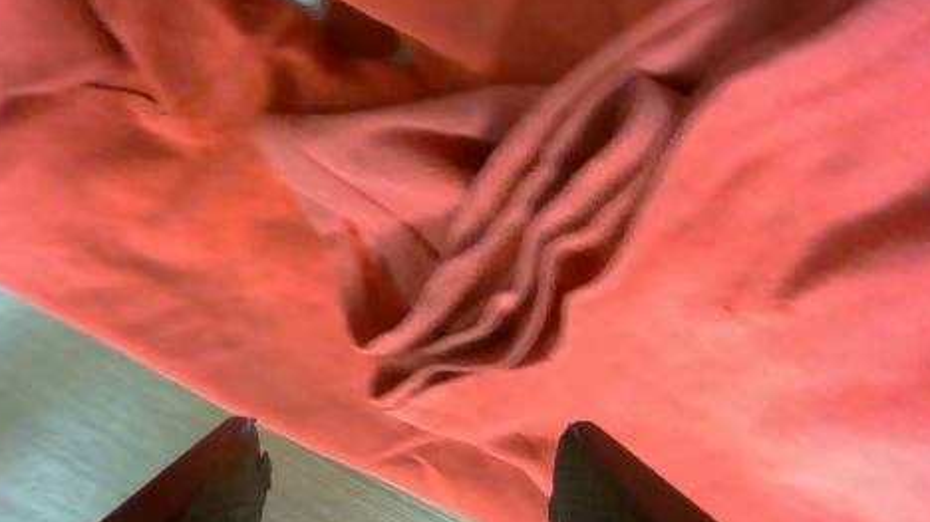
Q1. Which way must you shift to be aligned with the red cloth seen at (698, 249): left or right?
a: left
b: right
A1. b

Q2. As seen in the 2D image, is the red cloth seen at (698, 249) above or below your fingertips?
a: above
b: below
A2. a

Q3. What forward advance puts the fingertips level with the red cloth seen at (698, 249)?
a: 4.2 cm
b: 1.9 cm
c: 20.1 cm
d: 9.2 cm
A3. a

